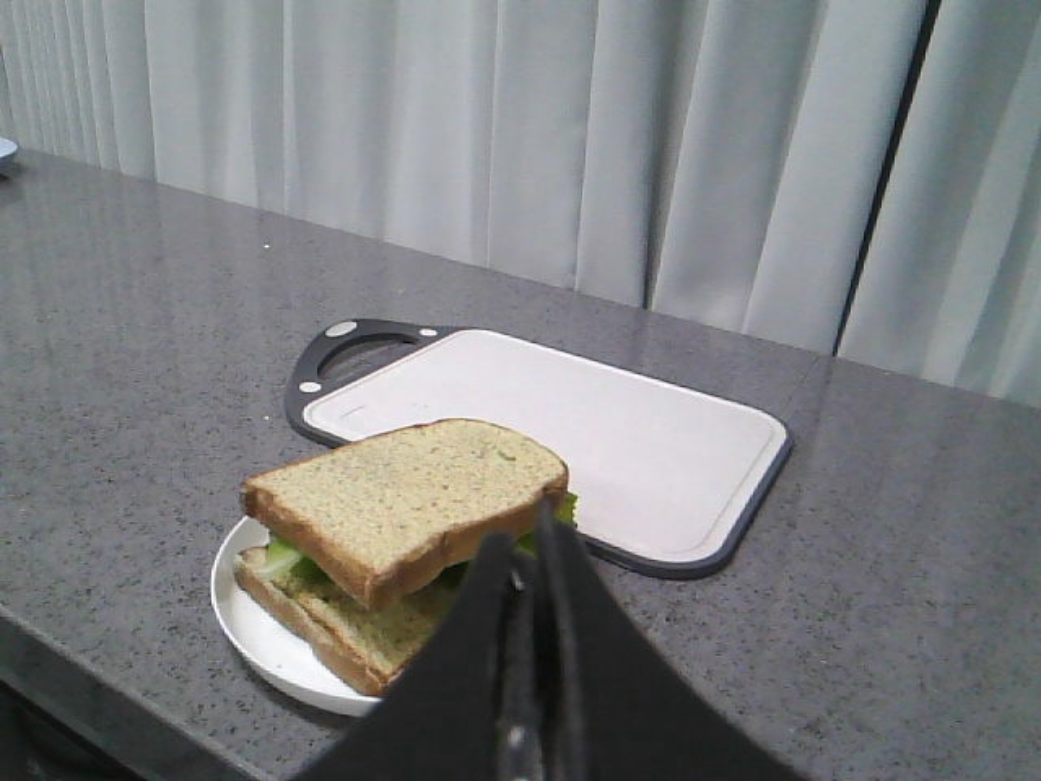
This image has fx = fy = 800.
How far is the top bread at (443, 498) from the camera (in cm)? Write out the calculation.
Real size ~ 13.8 cm
Edges: (300, 547), (560, 459)
Size in pixels = sqrt((560 - 300)**2 + (547 - 459)**2) = 274 px
Depth = focal length * real size / size in pixels = 800 * 13.8 / 274 = 40.3 cm
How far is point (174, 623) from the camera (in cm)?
37.9
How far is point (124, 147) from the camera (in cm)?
118.9
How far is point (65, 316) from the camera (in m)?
0.700
